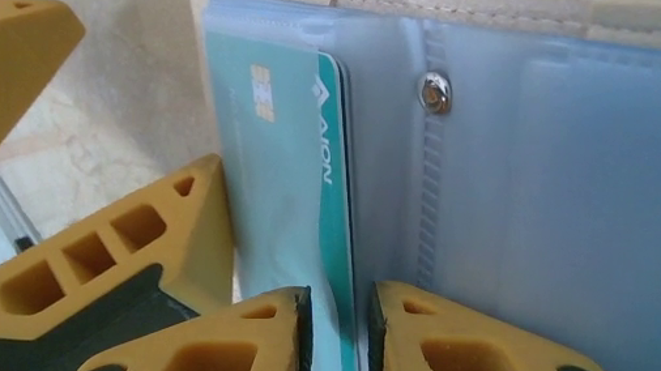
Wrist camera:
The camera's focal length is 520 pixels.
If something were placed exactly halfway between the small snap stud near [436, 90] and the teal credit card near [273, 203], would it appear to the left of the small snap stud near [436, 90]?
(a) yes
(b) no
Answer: (a) yes
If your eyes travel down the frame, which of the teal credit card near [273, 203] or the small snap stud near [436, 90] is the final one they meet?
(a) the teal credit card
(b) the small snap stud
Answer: (a) the teal credit card
